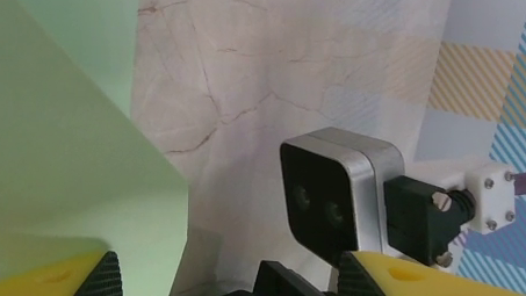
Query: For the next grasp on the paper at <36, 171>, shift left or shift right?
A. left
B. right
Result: A
